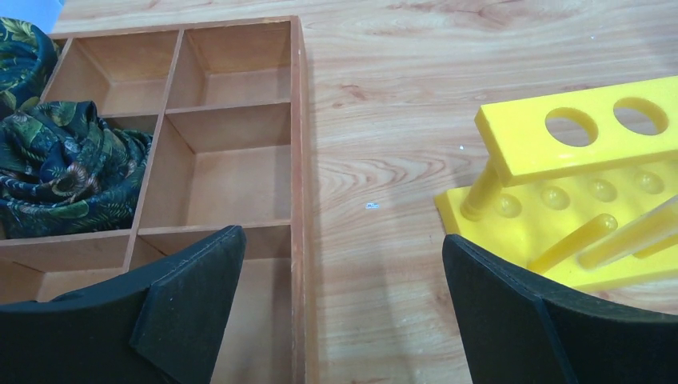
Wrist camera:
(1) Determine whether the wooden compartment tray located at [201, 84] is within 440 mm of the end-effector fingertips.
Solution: yes
